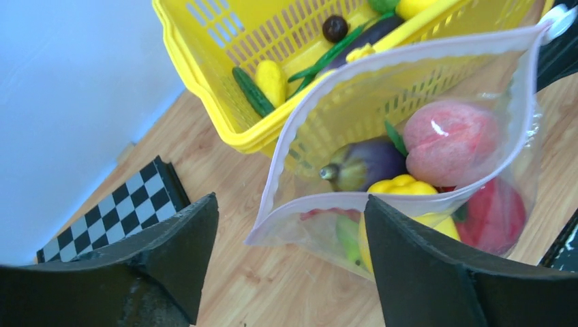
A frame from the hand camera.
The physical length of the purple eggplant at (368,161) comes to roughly 68 mm.
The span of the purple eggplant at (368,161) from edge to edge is 40 mm.
